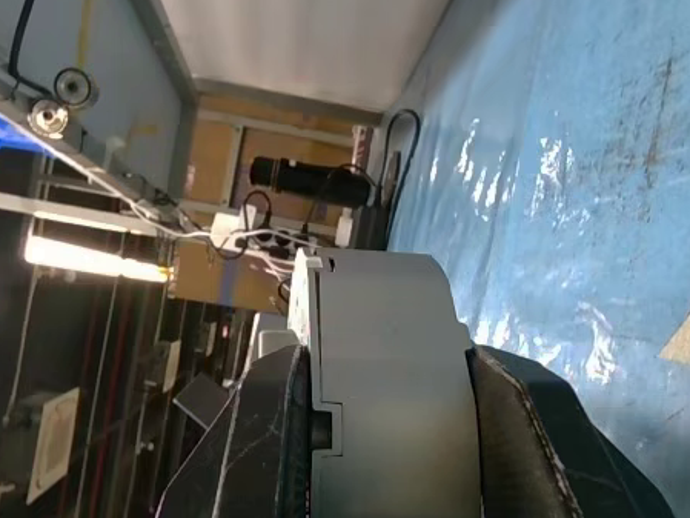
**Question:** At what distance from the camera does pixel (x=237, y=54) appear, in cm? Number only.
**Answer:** 106.4

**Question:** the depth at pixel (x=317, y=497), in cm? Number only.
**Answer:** 8.0

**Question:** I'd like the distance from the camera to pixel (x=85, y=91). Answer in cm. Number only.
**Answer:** 53.1

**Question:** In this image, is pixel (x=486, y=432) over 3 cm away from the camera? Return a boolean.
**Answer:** true

